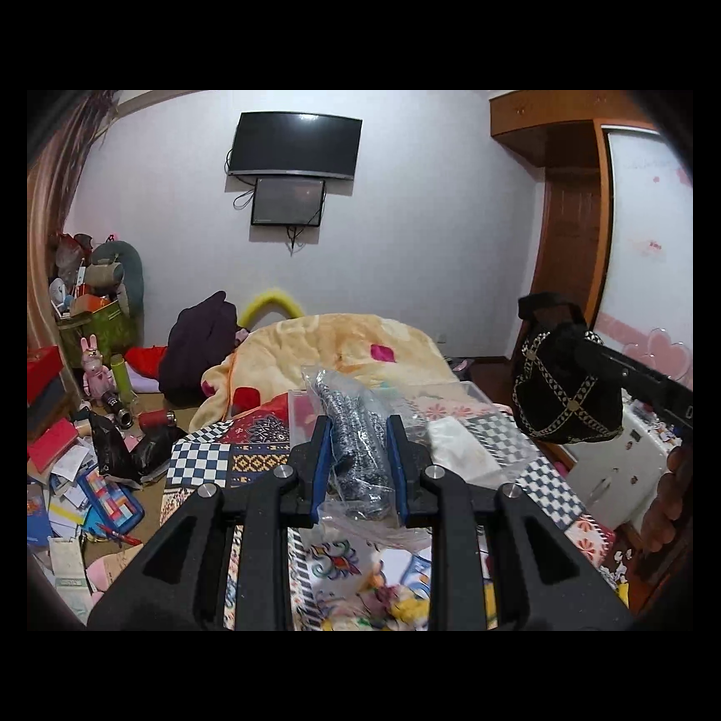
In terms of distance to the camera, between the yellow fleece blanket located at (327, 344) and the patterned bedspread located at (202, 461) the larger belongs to the yellow fleece blanket.
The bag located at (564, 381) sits 5 inches from the camera.
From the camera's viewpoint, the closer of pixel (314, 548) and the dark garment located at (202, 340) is pixel (314, 548).
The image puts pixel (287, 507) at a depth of 3 inches.
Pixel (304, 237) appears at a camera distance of 54 inches.
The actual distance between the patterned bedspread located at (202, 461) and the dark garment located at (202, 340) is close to 23 inches.
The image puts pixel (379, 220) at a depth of 57 inches.
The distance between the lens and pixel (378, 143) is 47 inches.
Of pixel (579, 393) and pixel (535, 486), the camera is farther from pixel (535, 486).
